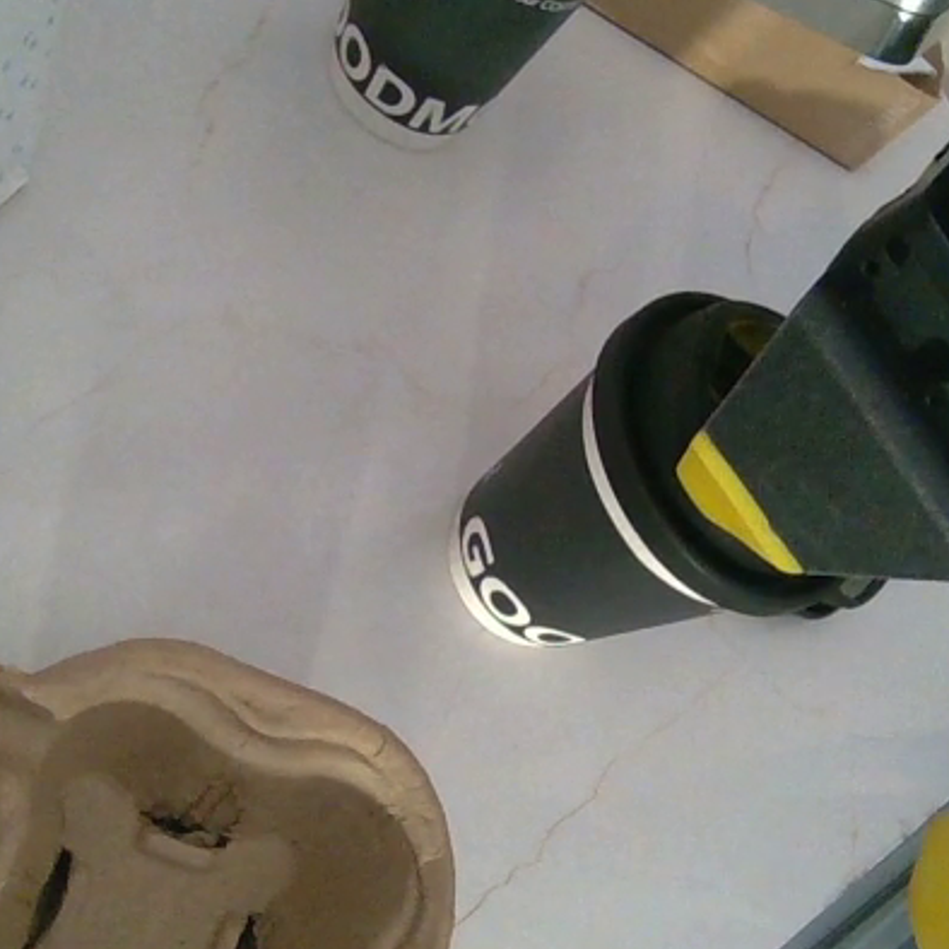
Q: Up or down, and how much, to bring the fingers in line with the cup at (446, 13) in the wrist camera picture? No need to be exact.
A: 3 in up
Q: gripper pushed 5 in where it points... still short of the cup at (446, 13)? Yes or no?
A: yes
